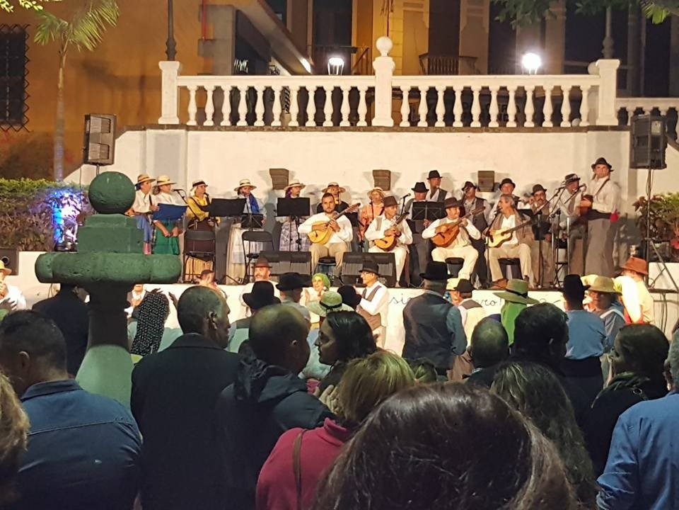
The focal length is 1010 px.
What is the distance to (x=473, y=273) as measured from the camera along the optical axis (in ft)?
46.5

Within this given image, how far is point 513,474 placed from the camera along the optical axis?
1.47 m

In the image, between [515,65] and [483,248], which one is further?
[515,65]

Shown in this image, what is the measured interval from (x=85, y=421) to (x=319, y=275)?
8730 millimetres

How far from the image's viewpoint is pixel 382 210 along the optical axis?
14664mm

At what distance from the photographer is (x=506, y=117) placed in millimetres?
20156

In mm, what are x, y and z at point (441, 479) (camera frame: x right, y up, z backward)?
(148, -325, -1460)

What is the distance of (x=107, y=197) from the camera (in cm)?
452

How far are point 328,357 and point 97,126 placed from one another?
11.6 m

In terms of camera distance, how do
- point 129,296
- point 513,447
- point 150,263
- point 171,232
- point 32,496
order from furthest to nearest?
point 171,232 > point 129,296 > point 150,263 > point 32,496 > point 513,447

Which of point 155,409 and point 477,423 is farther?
point 155,409

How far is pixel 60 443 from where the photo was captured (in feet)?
10.2

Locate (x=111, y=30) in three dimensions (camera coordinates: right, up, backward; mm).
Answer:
(-4413, 4331, -19516)

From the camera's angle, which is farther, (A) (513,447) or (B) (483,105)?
(B) (483,105)

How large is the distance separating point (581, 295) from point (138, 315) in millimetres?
3008

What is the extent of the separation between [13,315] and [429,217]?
11340 millimetres

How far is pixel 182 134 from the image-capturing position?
17.3m

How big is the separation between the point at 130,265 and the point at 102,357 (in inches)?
19.1

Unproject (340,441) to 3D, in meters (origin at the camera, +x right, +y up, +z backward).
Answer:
(0.00, -0.55, -3.00)

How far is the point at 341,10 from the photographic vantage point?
1044 inches

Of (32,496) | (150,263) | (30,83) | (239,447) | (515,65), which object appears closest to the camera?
(32,496)

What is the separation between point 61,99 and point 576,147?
29.1ft

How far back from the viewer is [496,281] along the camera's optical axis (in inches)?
536
